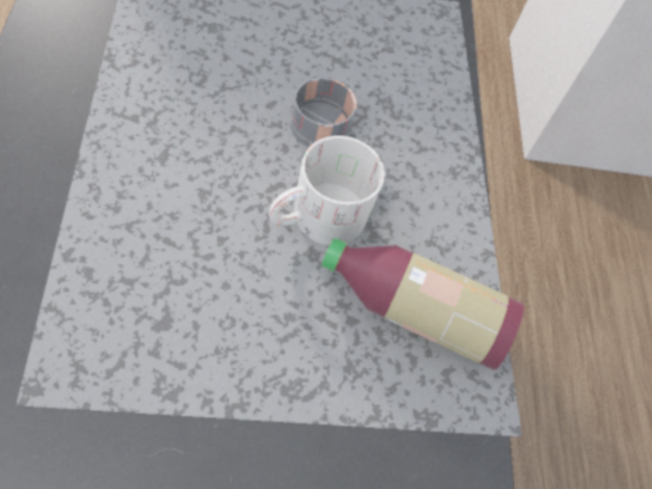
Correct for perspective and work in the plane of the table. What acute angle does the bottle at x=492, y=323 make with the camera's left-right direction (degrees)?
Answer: 24
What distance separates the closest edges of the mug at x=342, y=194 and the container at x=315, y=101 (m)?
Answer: 0.043
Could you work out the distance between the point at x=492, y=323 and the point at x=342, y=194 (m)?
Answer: 0.211
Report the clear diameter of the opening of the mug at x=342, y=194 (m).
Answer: 0.075
